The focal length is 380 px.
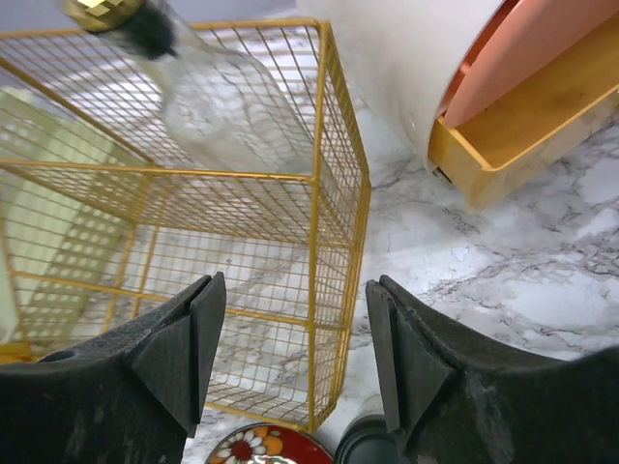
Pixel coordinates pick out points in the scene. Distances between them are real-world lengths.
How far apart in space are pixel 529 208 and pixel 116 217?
45.0 centimetres

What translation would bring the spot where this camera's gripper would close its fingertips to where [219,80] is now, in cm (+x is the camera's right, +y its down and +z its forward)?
(-3.9, -9.4, 3.2)

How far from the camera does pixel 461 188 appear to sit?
0.267 metres

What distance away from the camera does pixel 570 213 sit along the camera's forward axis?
351 millimetres

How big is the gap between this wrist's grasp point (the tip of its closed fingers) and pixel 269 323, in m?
0.264

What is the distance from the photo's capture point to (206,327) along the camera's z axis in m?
0.124

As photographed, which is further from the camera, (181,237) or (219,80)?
(181,237)

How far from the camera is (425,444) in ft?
0.273

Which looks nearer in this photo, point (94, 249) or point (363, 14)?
point (363, 14)

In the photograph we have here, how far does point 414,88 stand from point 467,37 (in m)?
0.045

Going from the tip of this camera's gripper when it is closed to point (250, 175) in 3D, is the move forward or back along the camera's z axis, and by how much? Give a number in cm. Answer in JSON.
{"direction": "forward", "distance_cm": 6.4}

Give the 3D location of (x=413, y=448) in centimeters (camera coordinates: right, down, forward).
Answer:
(2.5, 5.2, 9.1)

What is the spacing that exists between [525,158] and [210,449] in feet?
1.270

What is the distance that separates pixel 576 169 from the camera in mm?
358

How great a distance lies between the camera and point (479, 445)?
6.3cm

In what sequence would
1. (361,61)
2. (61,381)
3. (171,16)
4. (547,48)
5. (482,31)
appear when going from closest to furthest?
1. (61,381)
2. (171,16)
3. (482,31)
4. (547,48)
5. (361,61)

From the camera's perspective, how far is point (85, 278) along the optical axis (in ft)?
1.452

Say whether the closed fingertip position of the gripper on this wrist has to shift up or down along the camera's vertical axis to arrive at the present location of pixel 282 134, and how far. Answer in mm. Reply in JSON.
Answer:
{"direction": "up", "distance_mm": 77}

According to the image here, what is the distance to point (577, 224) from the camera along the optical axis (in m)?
0.347

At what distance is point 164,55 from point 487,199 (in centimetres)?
21.3

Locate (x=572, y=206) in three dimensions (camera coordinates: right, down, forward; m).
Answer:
(0.243, -0.027, 0.351)

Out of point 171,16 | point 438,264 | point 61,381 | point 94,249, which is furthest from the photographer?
point 94,249

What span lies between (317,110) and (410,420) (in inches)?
5.84

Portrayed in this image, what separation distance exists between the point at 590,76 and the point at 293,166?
236 mm

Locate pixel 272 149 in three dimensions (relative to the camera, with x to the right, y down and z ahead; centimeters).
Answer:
(-2.3, -4.9, 21.9)

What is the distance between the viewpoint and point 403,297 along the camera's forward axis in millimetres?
118

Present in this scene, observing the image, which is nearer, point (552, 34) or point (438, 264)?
point (552, 34)
